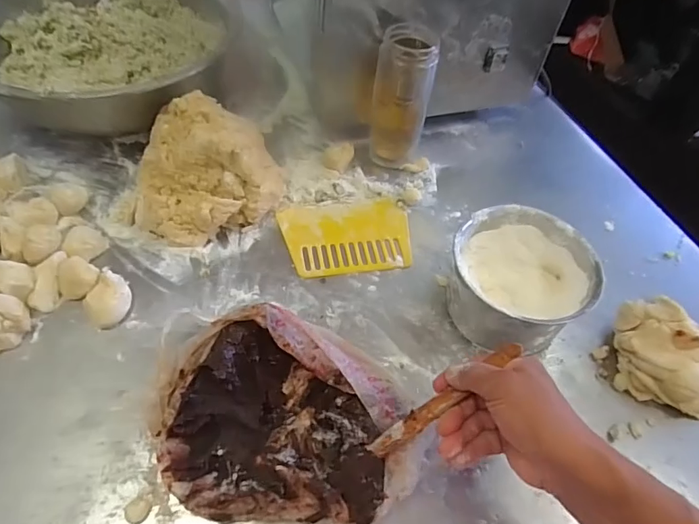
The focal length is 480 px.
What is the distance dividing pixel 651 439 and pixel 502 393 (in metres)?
0.233

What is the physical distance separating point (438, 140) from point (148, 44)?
0.491 metres

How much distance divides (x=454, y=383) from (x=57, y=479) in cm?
36.4

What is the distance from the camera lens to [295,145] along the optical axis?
74.5cm

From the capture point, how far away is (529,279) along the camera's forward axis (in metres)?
0.568

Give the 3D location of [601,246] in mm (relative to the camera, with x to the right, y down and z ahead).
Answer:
(352, -21, 676)

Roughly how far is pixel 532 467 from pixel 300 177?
47.3cm

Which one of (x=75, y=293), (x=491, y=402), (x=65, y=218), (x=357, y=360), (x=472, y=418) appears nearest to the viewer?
(x=491, y=402)

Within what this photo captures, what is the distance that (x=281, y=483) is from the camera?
0.414m

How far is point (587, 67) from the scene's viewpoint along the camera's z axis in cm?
235.6

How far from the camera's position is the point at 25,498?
1.385 ft

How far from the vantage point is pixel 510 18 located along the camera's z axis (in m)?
0.668

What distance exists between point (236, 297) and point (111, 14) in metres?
0.549

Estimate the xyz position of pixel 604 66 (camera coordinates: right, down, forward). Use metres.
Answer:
(1.210, -0.929, 2.299)

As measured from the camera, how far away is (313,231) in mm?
626

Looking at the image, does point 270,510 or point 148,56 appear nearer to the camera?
point 270,510

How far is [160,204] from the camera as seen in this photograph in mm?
579

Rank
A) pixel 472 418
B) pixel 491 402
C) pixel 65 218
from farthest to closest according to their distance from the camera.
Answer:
pixel 65 218
pixel 472 418
pixel 491 402

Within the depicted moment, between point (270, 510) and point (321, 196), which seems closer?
point (270, 510)

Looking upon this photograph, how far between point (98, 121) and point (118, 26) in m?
0.219

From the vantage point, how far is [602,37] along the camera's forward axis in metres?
2.331

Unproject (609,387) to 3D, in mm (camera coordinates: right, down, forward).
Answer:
(282, 136, 525)

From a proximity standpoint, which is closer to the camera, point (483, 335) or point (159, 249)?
point (483, 335)
